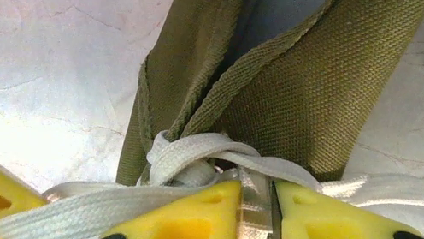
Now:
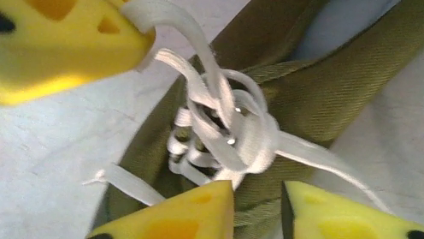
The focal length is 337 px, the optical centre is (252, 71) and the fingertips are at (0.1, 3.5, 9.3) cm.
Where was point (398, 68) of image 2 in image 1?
[422, 8]
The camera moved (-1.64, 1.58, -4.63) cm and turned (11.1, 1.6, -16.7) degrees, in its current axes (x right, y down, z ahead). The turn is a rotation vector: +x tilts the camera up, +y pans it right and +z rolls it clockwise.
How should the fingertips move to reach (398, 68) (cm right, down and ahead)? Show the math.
In image 1: (422, 8)
Lens distortion: small
Without the rotation = (422, 8) rotated by (-11.1, -1.6, 16.7) degrees = (411, 123)
Shift in y = 123 − 68 = 55 px
Pixels from centre = 123 − 71 = 52 px
Depth = (focal length × move down − pixels from centre × move ahead) / shift = (337 × 1.58 − 52 × (-4.63)) / 55 = (532.46 − (-240.76)) / 55 = 773.22 / 55 = 14.1 cm
Right of the camera = (x − centre x) × depth / focal length = (398 − 252) × 14.1 / 337 = 6.1 cm
Down from the camera = (y − centre y) × depth / focal length = (68 − 71) × 14.1 / 337 = -0.1 cm
From the fingertips = (right, down, depth) − fingertips = (6.1, -0.1, 14.1) − (0.1, 3.5, 9.3) = (6.0, -3.6, 4.8) cm
Between the fingers? no
